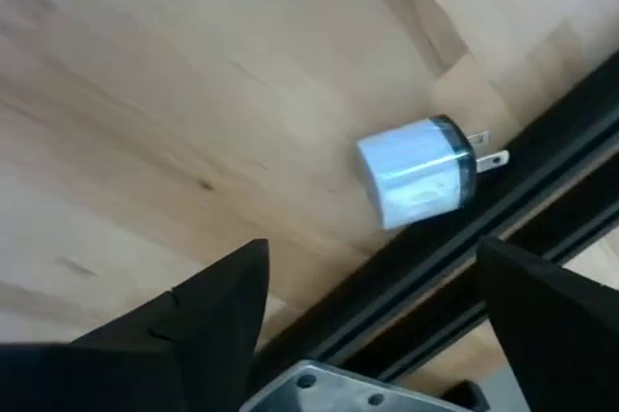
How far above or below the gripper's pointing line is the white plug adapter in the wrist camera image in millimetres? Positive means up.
8

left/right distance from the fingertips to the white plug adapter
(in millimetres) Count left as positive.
-18

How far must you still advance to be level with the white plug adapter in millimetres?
51

